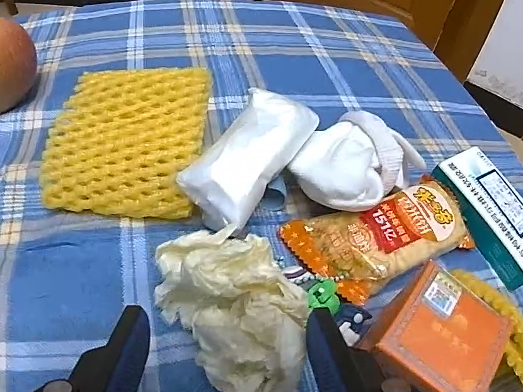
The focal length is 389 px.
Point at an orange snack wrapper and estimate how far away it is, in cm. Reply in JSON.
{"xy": [376, 233], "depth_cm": 17.0}
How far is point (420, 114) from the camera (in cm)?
26.7
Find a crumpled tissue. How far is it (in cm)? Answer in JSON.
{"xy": [237, 313], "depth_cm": 12.3}
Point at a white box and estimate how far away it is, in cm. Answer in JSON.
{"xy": [495, 214], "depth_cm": 18.9}
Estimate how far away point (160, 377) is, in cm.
14.3
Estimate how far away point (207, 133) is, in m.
0.225
